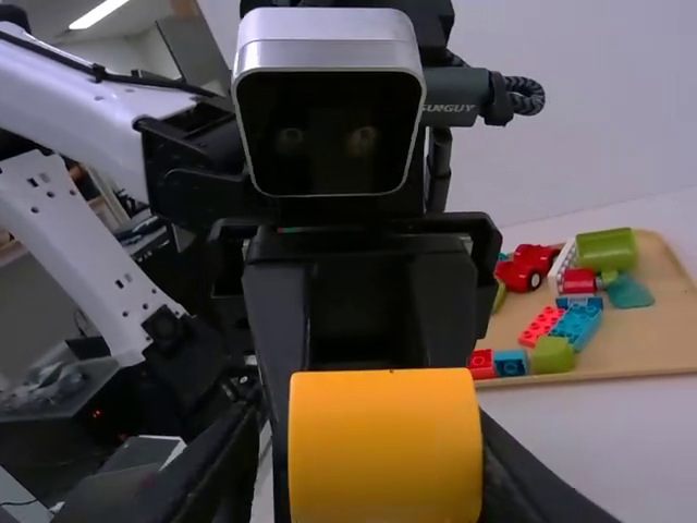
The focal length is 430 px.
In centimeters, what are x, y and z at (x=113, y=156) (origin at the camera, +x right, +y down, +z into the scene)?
(-13.5, -6.3, 24.2)

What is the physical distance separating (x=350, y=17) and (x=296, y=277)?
0.07 metres

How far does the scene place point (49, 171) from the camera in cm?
34.8

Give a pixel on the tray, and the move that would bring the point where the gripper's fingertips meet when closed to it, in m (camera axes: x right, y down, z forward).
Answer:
[653, 366], offset (0.282, 0.058, 0.298)

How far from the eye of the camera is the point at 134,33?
2585mm

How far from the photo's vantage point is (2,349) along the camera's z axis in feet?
5.72

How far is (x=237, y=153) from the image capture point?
232 mm

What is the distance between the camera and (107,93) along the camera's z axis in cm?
24.5

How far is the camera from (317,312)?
12.4 cm

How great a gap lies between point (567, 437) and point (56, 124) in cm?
46.0

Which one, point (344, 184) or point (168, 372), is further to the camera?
point (168, 372)

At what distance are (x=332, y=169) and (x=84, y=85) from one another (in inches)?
8.51

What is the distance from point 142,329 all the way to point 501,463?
0.38 metres

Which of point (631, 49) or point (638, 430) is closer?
point (638, 430)

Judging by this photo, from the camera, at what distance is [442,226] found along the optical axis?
15.4 cm

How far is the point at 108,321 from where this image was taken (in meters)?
0.37

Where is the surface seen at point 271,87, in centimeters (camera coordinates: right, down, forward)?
(-1.7, -3.9, 9.3)
